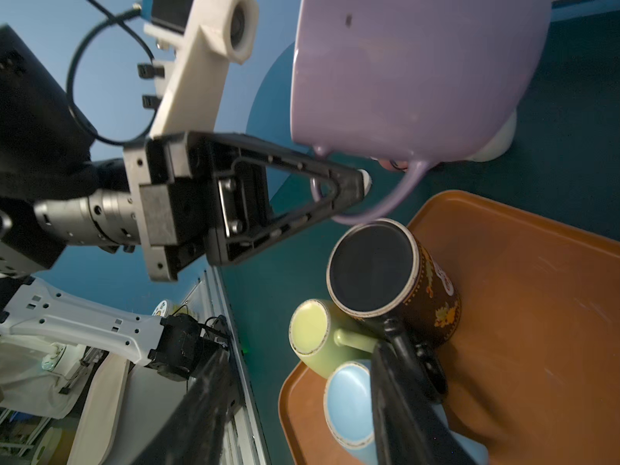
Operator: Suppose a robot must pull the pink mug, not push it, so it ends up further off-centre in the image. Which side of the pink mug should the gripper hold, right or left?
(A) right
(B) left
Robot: A
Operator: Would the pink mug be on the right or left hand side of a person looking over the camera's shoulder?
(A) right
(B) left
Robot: A
